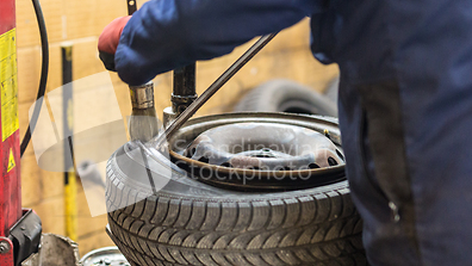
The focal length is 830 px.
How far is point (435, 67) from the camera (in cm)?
142.5
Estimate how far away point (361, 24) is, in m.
1.460
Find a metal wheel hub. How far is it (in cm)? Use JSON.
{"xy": [265, 147], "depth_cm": 211.9}
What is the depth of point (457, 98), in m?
1.433
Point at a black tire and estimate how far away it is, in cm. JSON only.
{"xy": [233, 229], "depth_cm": 168.9}
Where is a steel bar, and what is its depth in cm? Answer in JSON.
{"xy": [212, 90], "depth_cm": 193.7}
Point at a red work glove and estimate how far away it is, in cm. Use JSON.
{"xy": [111, 41], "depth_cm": 175.5}
